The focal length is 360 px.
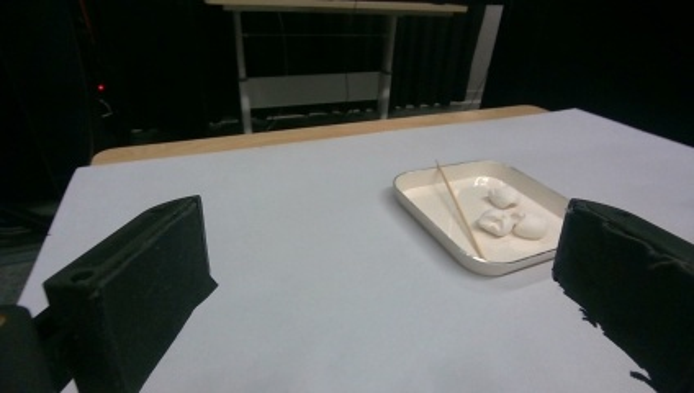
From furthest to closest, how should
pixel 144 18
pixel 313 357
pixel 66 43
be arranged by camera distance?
pixel 144 18 → pixel 66 43 → pixel 313 357

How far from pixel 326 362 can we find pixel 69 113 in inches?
53.04

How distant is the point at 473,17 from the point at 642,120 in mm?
1745

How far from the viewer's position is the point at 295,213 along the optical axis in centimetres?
33.4

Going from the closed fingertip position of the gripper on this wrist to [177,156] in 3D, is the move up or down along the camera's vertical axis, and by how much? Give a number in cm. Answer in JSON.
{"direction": "up", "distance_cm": 5.6}

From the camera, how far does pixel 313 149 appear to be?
1.504 ft

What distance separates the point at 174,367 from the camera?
19.9cm

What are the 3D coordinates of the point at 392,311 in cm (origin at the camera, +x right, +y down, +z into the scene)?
(3.0, 7.8, 24.0)

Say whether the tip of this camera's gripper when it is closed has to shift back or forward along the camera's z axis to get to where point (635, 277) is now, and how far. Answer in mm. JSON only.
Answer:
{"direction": "back", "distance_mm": 48}

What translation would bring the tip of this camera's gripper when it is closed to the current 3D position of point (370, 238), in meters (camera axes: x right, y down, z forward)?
(0.011, 0.028, 0.194)

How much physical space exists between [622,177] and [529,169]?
11.2cm

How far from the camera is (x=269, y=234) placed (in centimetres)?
30.5

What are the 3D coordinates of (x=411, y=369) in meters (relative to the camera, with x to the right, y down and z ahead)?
(0.037, 0.100, 0.205)

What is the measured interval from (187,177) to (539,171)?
0.41 m

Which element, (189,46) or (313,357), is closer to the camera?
(313,357)

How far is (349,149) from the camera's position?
1.521ft

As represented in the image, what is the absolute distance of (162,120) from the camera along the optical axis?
1.76 meters

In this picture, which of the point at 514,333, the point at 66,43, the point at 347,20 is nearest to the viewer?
the point at 514,333

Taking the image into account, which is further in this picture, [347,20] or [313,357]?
[347,20]

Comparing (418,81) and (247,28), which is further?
(418,81)

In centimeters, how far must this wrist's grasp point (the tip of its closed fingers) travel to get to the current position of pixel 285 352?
13.7

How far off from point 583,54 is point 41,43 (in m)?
1.61

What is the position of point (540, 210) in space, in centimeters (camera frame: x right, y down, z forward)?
(19.4, 1.4, 35.5)

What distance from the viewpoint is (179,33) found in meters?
1.54

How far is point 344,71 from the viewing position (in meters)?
1.89

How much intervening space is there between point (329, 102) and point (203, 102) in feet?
2.13

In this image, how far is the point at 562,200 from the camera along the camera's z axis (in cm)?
34.4
